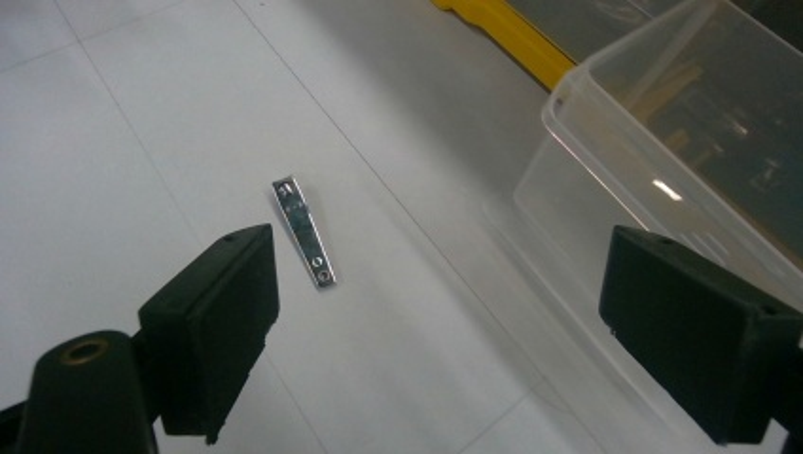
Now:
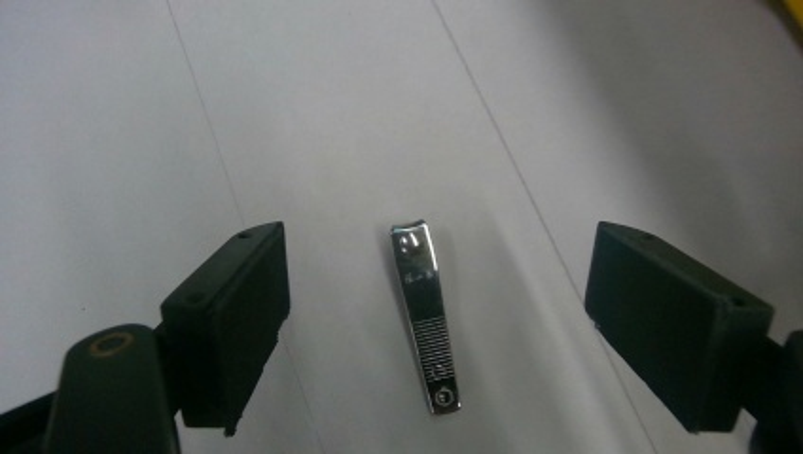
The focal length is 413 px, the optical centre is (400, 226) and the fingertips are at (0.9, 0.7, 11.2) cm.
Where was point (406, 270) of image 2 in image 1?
[286, 204]
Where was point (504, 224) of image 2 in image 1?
[347, 174]
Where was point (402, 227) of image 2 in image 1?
[279, 181]
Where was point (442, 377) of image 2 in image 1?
[320, 263]
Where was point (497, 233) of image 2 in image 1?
[344, 181]
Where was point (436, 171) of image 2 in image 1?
[298, 151]
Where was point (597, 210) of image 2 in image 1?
[410, 162]
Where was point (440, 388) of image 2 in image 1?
[320, 271]
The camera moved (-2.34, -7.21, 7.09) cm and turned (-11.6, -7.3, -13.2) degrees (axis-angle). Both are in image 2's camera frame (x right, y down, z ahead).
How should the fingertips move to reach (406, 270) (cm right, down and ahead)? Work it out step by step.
In image 1: (286, 204)
Lens distortion: small
Without the rotation = (286, 204) rotated by (11.6, 7.3, 13.2) degrees = (355, 100)
Parallax in y = 100 - 270 = -170 px
Pixels from centre = 100 - 226 = -126 px
Depth = (focal length * move down - pixels from centre * move ahead) / parallax = (413 * (-7.21) - (-126) * 7.09) / (-170) = (-2977.73 - (-893.34)) / (-170) = -2084.39 / (-170) = 12.3 cm
Right of the camera = (x - centre x) * depth / focal length = (406 - 400) * 12.3 / 413 = 0.2 cm
Down from the camera = (y - centre y) * depth / focal length = (270 - 226) * 12.3 / 413 = 1.3 cm
From the fingertips = (right, down, depth) - fingertips = (0.2, 1.3, 12.3) - (0.9, 0.7, 11.2) = (-0.7, 0.6, 1.1) cm
Between the fingers? maybe
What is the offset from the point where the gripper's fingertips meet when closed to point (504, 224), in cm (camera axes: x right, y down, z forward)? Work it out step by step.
In image 1: (347, 174)
Lens distortion: small
Without the rotation = (347, 174) rotated by (11.6, 7.3, 13.2) degrees = (422, 82)
Parallax in y = 82 - 224 = -142 px
Pixels from centre = 82 - 226 = -144 px
Depth = (focal length * move down - pixels from centre * move ahead) / parallax = (413 * (-7.21) - (-144) * 7.09) / (-142) = (-2977.73 - (-1020.96)) / (-142) = -1956.77 / (-142) = 13.8 cm
Right of the camera = (x - centre x) * depth / focal length = (504 - 400) * 13.8 / 413 = 3.5 cm
Down from the camera = (y - centre y) * depth / focal length = (224 - 226) * 13.8 / 413 = -0.1 cm
From the fingertips = (right, down, depth) - fingertips = (3.5, -0.1, 13.8) - (0.9, 0.7, 11.2) = (2.6, -0.8, 2.6) cm
Between the fingers? no
